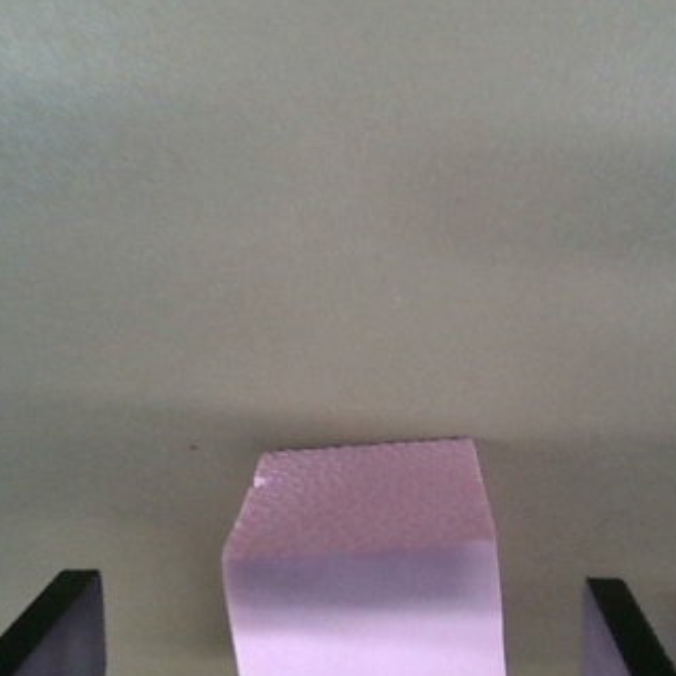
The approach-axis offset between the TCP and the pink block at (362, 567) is 6 mm.
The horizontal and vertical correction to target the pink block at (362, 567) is 4 mm to the right and 8 mm up.
